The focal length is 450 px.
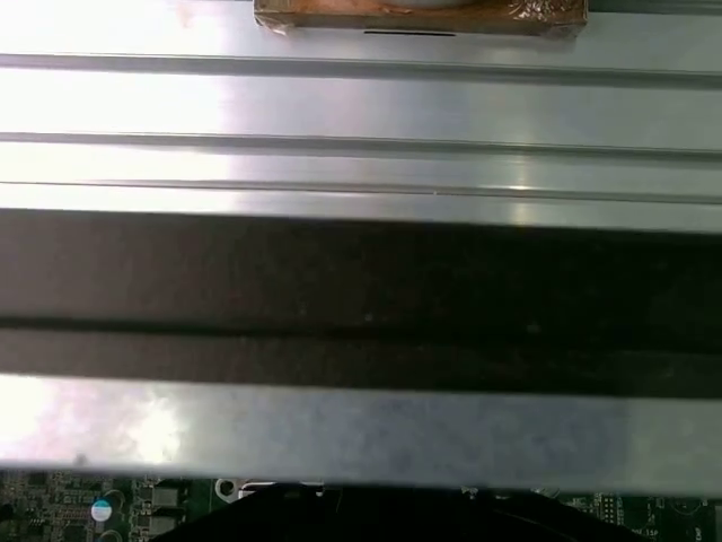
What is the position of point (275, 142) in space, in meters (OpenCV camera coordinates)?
(-0.040, -0.064, 0.217)

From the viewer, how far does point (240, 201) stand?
21.6 cm

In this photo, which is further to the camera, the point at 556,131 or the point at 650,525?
the point at 556,131

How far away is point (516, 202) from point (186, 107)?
16.7cm

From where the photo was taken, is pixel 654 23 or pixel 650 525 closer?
pixel 650 525

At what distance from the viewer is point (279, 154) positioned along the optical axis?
0.218 m

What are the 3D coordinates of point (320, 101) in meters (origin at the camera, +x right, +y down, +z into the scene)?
(-0.018, -0.085, 0.218)

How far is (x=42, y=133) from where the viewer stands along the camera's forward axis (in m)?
0.215

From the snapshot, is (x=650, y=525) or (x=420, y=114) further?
(x=420, y=114)

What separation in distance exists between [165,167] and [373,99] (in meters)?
0.107

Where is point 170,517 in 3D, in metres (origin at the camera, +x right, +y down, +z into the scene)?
(-0.070, 0.090, 0.165)

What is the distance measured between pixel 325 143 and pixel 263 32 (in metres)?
0.063

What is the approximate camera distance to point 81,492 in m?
0.173

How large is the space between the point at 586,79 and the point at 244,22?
171 millimetres

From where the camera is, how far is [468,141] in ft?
0.712

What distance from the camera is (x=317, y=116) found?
8.57 inches

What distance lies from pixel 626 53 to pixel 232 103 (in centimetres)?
19.5

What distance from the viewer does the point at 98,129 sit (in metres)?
0.216

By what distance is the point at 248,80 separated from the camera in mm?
218

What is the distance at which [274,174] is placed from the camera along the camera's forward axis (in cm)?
21.7
